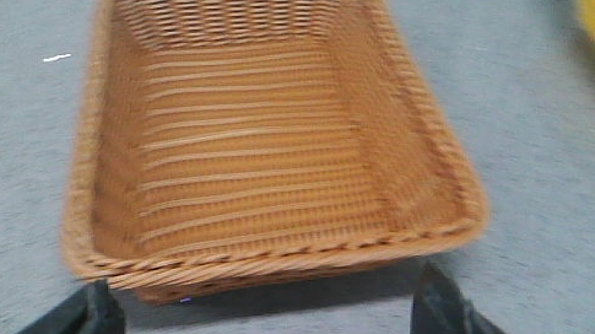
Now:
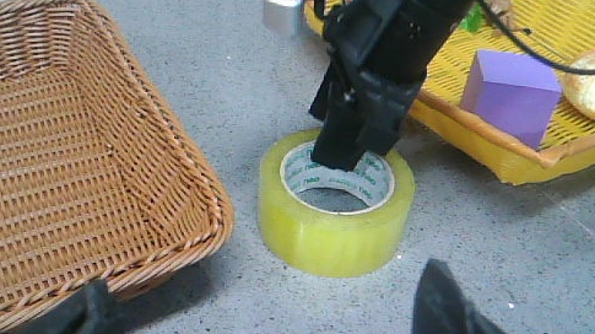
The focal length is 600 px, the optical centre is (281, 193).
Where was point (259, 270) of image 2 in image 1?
[489, 275]
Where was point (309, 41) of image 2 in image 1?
[574, 42]
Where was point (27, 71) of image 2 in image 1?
[287, 37]
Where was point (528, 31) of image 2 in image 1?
out of view
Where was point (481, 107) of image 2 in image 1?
out of view
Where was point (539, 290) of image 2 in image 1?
out of view
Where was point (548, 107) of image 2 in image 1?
out of view
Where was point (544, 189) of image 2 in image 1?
out of view
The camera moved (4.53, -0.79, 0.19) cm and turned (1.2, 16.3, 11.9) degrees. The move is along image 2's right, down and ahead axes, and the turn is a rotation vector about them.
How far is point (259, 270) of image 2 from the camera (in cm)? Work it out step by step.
In image 1: (489, 275)
Lens distortion: small
Without the rotation = (489, 275) rotated by (-1.2, -16.3, -11.9) degrees = (325, 258)
Shift in x = 325 - 259 = 66 px
Pixels from centre = 325 - 281 = 44 px
Depth = (focal length * move right - pixels from centre * move ahead) / shift = (600 * 4.53 - 44 * 0.19) / 66 = (2718 - 8.36) / 66 = 2709.64 / 66 = 41.1 cm
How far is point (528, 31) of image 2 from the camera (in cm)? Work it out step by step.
In image 1: out of view, so can't triangulate
Depth ~ 68.2 cm
